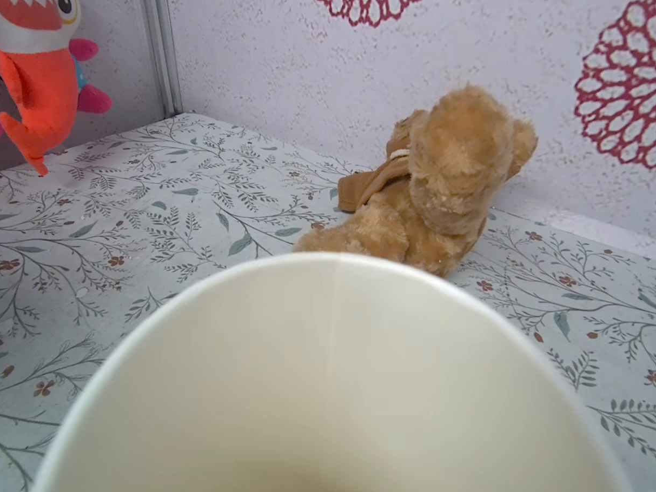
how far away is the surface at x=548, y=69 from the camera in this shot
16.5 inches.

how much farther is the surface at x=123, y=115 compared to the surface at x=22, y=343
15.5 inches.

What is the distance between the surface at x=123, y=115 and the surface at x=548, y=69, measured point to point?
26.5 inches.

